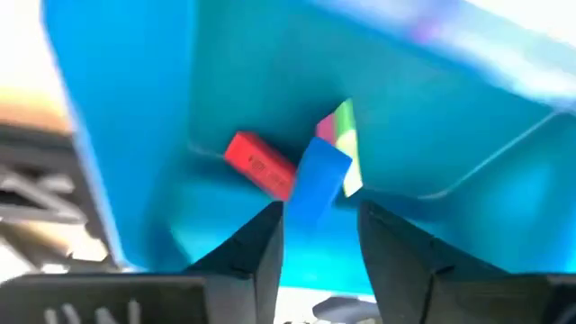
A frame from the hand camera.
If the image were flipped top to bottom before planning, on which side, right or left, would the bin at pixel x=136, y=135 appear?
left
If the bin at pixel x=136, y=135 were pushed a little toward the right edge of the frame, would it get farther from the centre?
no
